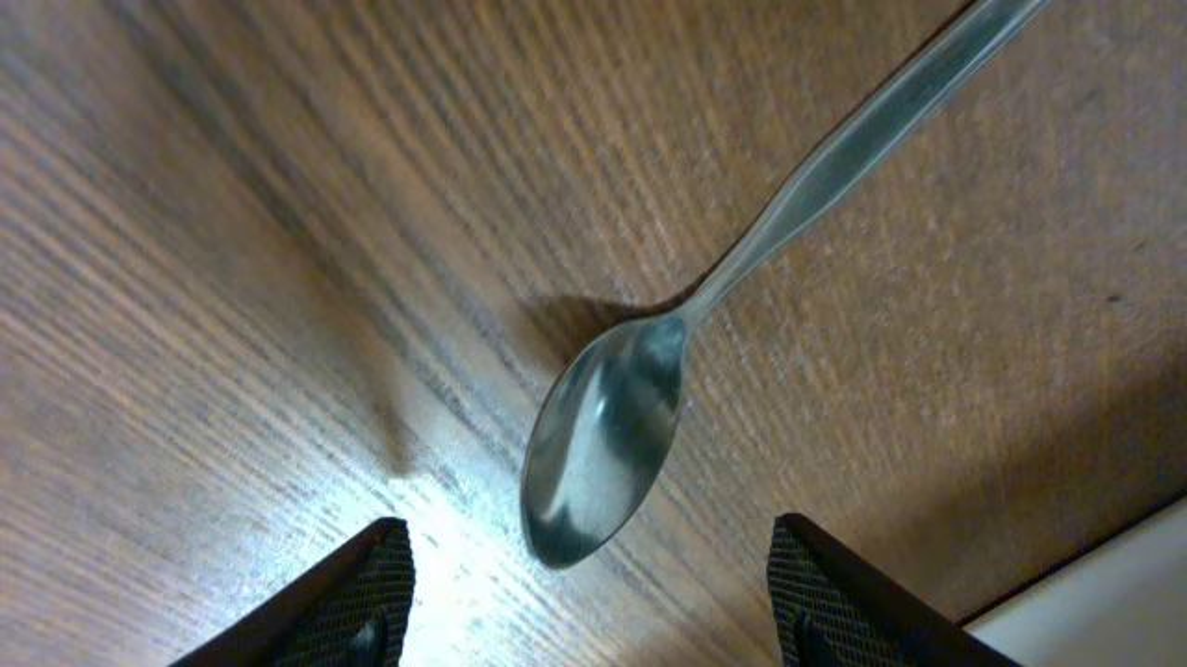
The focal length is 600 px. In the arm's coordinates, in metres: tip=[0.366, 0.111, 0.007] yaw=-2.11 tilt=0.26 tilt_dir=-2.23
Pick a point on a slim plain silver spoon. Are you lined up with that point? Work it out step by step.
Slim plain silver spoon: pixel (603, 432)
Going straight down, the gripper lands at: (577, 511)
Gap right in the picture ~ 0.006 m
Gap up in the picture ~ 0.014 m
Picture right, in the arm's axes = (cos(yaw), sin(yaw)) = (cos(-2.11), sin(-2.11)) = (-0.513, -0.858)
Picture up, in the arm's axes = (-sin(yaw), cos(yaw)) = (0.858, -0.513)
Move = gap right * picture right + gap up * picture up = 0.006 * (-0.513, -0.858) + 0.014 * (0.858, -0.513) = (0.009, -0.012) m
Goal = tip + move = (0.366, 0.111) + (0.009, -0.012) = (0.375, 0.099) m
Length of the move = sqrt(0.009**2 + (-0.012)**2) = 0.015 m
Lined up (within 0.02 m)? 0.015 < 0.02, so yes
